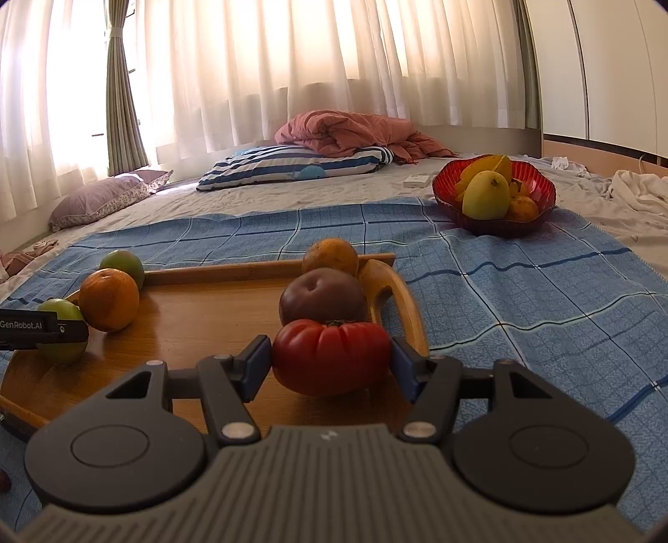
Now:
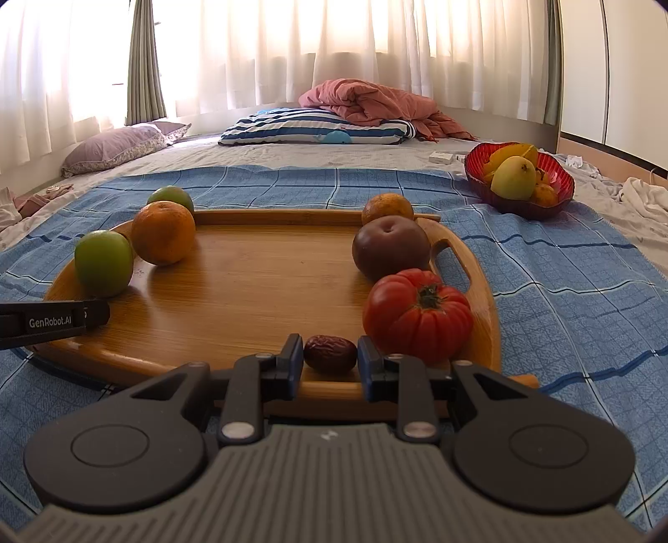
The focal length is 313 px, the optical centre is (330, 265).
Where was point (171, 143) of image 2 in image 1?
[154, 191]
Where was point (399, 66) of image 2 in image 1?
[372, 90]
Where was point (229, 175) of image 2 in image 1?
[194, 227]
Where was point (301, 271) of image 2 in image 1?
[233, 336]
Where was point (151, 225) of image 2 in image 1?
[93, 295]
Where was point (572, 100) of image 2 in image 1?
[550, 99]
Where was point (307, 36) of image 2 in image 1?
[278, 71]
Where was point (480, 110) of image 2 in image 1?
[459, 124]
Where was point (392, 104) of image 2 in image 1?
[364, 131]
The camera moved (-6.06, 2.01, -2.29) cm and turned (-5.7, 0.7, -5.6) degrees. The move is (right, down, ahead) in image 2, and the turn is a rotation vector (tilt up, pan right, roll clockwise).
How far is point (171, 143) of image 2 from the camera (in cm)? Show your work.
In image 1: (154, 191)
Lens distortion: too large to triangulate
Depth by eye: about 131.3 cm
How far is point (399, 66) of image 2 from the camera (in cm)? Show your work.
In image 1: (372, 90)
Lens distortion: too large to triangulate
Depth by eye: about 132.0 cm
